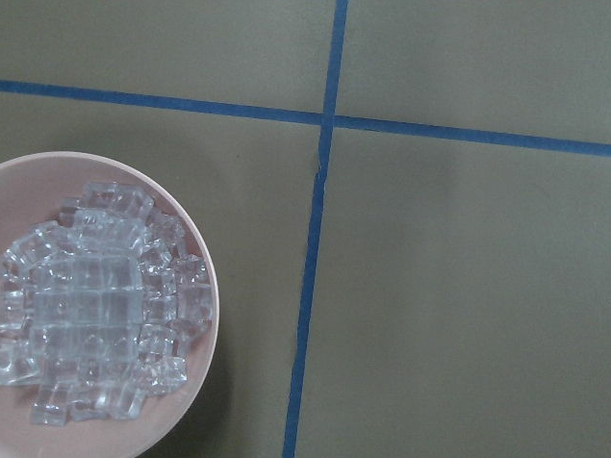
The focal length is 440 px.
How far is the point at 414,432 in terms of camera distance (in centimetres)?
36.2

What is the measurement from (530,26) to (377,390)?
13.06 inches

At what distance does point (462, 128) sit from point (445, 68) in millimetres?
53

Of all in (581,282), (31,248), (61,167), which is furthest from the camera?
(581,282)

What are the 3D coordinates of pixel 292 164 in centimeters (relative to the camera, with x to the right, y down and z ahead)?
(-1.1, -5.5, 37.4)

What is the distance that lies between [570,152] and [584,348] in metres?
0.16

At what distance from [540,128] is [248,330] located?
0.971 feet

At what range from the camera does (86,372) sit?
1.029 ft

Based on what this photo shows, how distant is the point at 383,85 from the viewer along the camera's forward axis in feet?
1.23

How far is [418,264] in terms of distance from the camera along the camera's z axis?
0.37 m

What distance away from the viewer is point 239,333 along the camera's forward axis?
0.37 metres

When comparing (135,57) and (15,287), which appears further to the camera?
(135,57)

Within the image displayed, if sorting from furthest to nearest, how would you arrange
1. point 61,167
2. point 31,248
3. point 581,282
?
point 581,282
point 31,248
point 61,167

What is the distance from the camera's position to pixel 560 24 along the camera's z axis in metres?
0.38

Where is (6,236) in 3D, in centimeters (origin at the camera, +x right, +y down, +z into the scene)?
(-22.0, 0.5, 32.7)

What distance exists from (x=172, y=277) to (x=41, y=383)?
11.6 cm

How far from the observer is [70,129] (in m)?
0.38

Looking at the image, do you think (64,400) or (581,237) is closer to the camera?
(64,400)

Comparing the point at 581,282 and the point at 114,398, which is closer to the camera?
the point at 114,398

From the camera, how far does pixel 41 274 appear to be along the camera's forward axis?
0.31 m

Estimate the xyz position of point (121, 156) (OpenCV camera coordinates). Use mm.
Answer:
(-156, -62, 377)

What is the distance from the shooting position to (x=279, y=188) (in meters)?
0.37

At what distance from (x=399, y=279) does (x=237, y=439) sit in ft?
0.61
